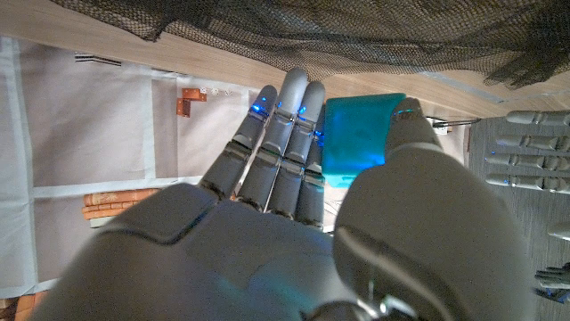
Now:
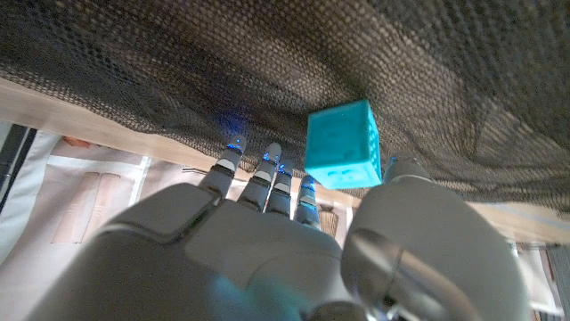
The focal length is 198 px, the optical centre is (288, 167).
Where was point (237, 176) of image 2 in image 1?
[156, 65]
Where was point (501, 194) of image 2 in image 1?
[442, 54]
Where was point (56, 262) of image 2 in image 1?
out of view
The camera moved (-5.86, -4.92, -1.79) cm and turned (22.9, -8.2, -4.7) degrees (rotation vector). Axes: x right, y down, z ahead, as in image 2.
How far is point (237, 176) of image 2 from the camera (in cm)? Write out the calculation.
Same point in image 1: (156, 65)
Lens distortion: small, but non-square pixels can throw off triangulation
Estimated depth ≈ 45.6 cm
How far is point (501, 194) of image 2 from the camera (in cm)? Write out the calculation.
Same point in image 1: (442, 54)
Lens distortion: small, but non-square pixels can throw off triangulation
Estimated depth ≈ 28.4 cm
